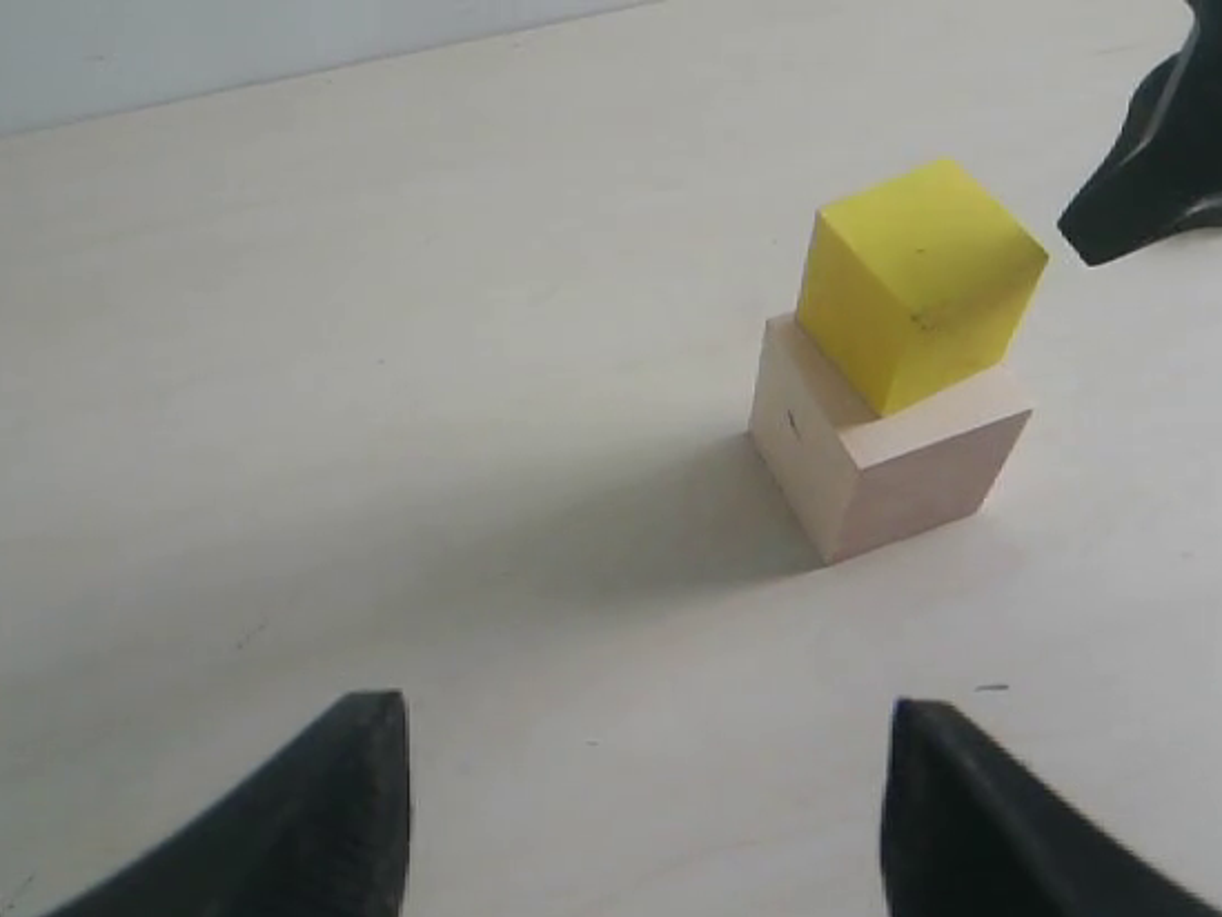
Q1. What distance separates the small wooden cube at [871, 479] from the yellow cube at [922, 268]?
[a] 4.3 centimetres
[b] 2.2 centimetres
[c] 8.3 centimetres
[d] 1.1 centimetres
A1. c

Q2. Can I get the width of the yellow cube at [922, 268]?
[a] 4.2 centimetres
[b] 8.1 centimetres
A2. b

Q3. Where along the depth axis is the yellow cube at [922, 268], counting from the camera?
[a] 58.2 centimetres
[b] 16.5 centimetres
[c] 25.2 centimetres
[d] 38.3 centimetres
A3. d

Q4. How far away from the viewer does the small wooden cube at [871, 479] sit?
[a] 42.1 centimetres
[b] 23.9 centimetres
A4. a

